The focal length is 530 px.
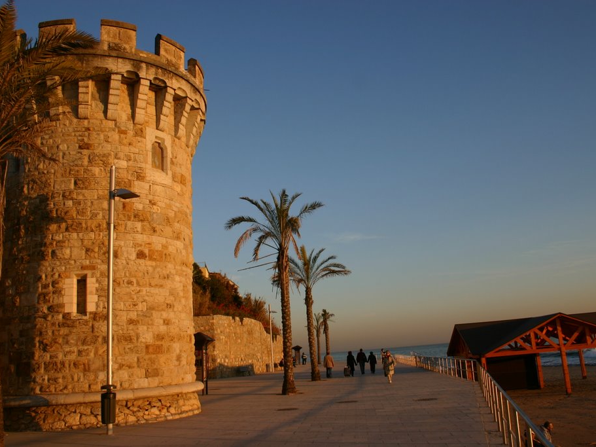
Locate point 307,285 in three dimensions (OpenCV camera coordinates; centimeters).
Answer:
(50, 339, 2884)

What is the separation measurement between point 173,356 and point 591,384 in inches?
982

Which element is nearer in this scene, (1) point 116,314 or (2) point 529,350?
(1) point 116,314

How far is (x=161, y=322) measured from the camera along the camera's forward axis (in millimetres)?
13215

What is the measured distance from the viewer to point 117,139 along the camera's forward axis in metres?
13.4

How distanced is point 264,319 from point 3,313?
124ft

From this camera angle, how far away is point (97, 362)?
12.1 m

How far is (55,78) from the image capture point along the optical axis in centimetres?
1312

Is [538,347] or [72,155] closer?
[72,155]

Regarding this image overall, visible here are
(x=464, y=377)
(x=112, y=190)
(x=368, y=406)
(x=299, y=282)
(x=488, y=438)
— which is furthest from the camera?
(x=299, y=282)

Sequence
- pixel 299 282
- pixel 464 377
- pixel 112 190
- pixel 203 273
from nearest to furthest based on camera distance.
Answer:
pixel 112 190, pixel 464 377, pixel 299 282, pixel 203 273

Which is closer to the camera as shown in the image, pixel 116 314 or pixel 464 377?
pixel 116 314

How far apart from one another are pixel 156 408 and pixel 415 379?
509 inches

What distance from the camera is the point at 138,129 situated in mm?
13784

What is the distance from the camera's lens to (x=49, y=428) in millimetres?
11716

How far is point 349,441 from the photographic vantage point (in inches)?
355

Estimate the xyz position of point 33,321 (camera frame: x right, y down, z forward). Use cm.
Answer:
(-614, 227, 1235)

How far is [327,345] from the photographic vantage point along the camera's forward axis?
46.1 metres

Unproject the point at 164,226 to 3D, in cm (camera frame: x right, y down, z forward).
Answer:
(-349, 7, 1388)

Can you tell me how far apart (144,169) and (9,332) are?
16.5 feet

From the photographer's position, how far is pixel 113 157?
13.2 metres

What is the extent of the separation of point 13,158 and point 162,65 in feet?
14.6

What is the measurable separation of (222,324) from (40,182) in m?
20.8
